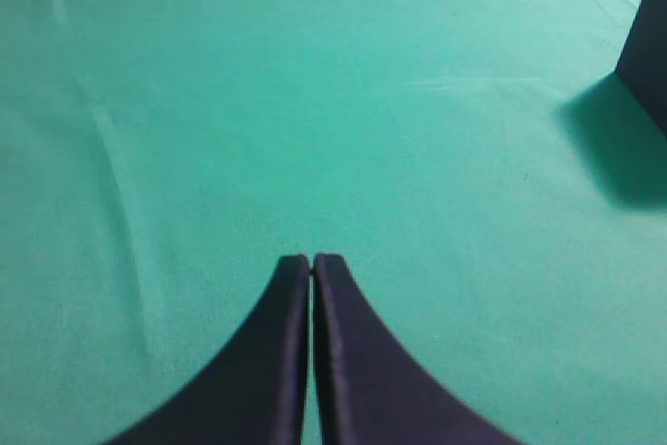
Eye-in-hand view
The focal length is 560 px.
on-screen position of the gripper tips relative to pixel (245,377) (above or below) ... above
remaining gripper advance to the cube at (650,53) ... 25 cm
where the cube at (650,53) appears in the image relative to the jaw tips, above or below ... above
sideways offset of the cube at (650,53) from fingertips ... right: 21 cm
